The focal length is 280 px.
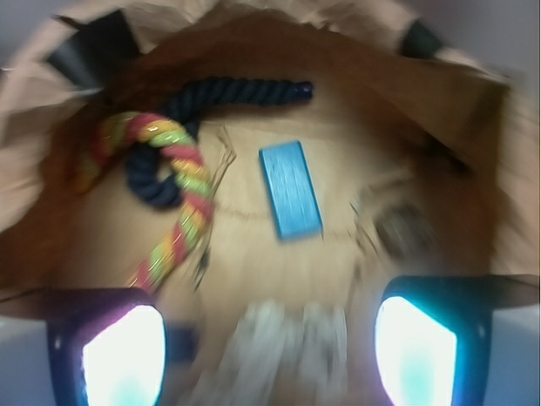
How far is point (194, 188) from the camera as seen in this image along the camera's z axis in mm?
163

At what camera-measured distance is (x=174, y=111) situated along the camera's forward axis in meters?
0.173

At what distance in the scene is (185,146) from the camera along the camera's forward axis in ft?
0.531
